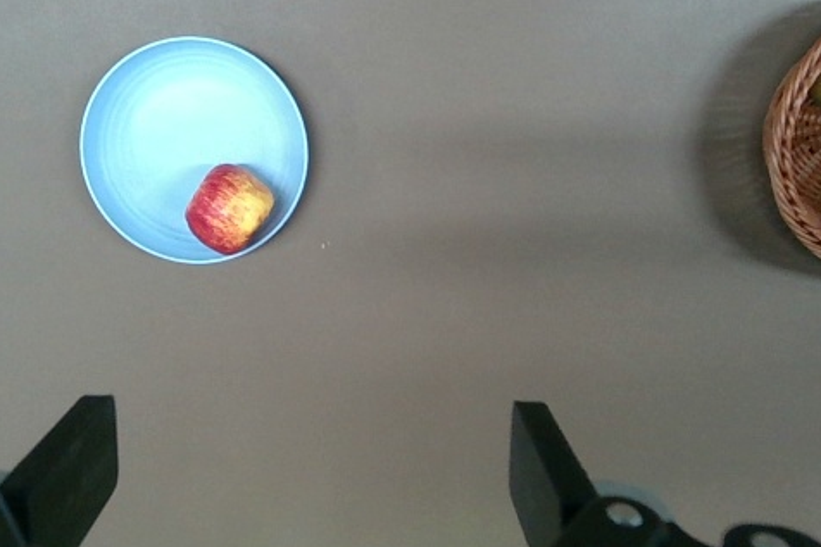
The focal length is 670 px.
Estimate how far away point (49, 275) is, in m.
0.625
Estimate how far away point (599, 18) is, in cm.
58.8
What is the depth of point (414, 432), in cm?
65.8
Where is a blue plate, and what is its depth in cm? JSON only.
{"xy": [171, 118], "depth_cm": 59.3}
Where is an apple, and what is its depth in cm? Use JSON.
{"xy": [231, 207], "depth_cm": 54.0}
